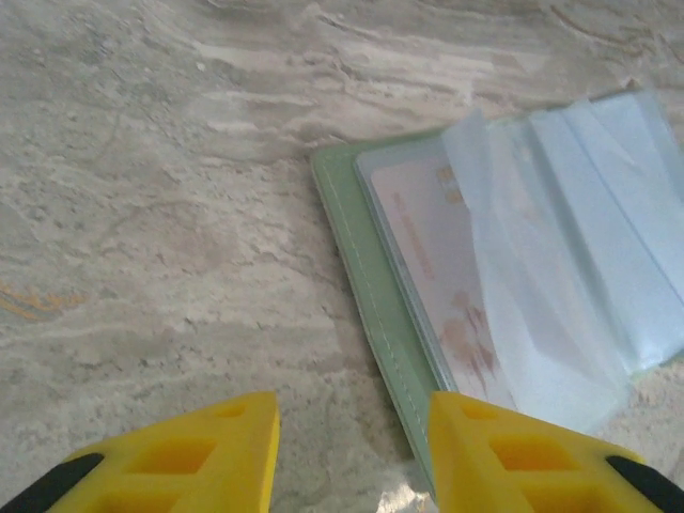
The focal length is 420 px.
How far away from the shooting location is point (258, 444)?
76 millimetres

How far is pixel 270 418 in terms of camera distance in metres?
0.085

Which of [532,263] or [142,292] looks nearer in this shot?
[142,292]

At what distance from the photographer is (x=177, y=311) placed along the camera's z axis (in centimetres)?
10.6

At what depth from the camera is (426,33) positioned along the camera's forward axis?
0.155 meters

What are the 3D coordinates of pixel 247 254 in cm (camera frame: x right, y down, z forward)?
(-2.7, -0.1, 11.5)

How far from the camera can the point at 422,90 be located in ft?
0.486

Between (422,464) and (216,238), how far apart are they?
0.273 ft

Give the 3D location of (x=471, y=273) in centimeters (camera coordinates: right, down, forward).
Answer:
(4.0, 0.5, 13.5)

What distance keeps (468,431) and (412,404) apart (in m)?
0.049

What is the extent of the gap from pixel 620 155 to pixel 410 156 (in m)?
0.095

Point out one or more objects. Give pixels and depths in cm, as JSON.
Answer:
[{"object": "pale credit card", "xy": [433, 266], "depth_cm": 13.1}]

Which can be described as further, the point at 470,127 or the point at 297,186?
the point at 470,127

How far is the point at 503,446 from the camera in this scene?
0.069m

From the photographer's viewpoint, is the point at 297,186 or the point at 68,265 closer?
the point at 68,265

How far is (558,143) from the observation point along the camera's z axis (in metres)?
0.162

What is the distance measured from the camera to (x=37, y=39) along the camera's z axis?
0.111 m

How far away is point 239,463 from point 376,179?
0.093 m
